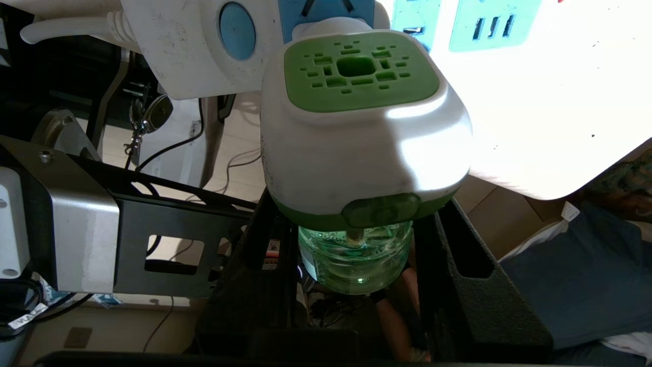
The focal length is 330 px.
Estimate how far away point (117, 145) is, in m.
0.817
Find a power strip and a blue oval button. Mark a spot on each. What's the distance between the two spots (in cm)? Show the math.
Power strip: at (203, 56), depth: about 12.5 cm
Blue oval button: at (236, 30), depth: about 12.0 cm
Difference in the image plane: about 1.6 cm
Depth difference = 12.5 - 12.0 = 0.5 cm
Straight-line distance = sqrt(difference in the image plane^2 + depth difference^2) = sqrt(1.6^2 + 0.5^2) = 1.7 cm
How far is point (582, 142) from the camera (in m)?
0.237
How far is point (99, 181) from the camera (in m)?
0.311
